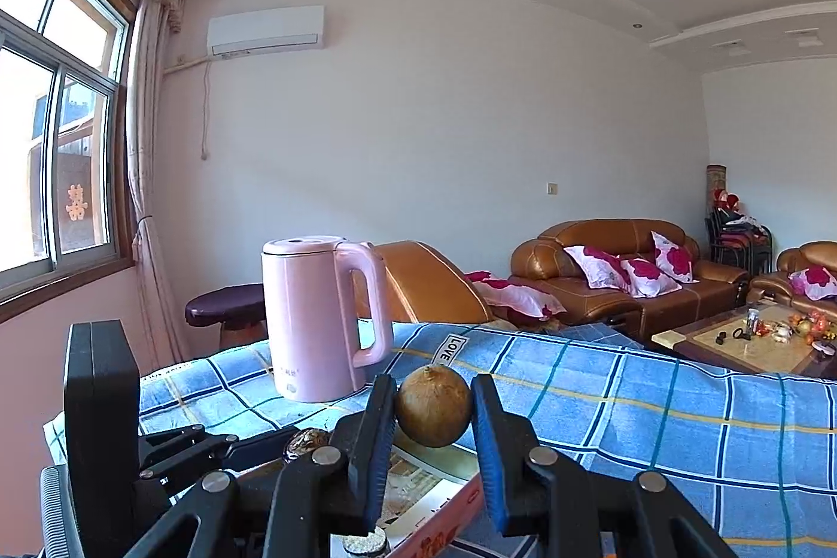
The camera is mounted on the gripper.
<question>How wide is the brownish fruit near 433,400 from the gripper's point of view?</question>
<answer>Best guess: 0.024 meters.</answer>
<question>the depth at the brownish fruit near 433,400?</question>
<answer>About 0.105 meters.</answer>
